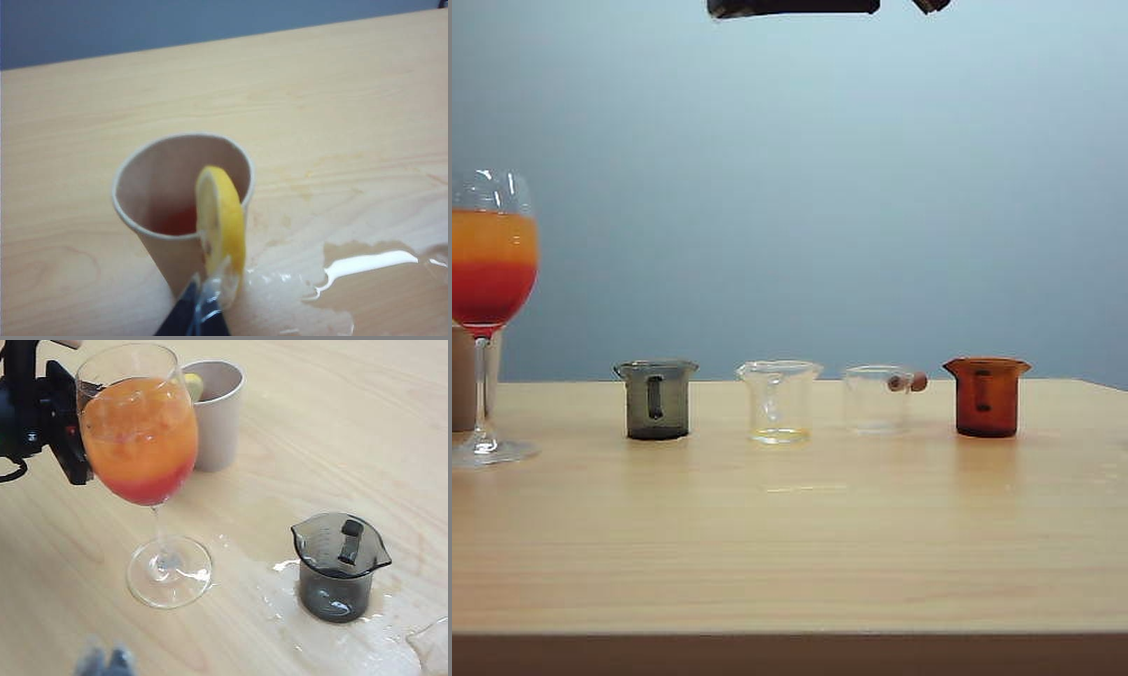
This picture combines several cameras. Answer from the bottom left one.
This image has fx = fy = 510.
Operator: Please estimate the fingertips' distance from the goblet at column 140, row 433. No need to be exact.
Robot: ~0.20 meters
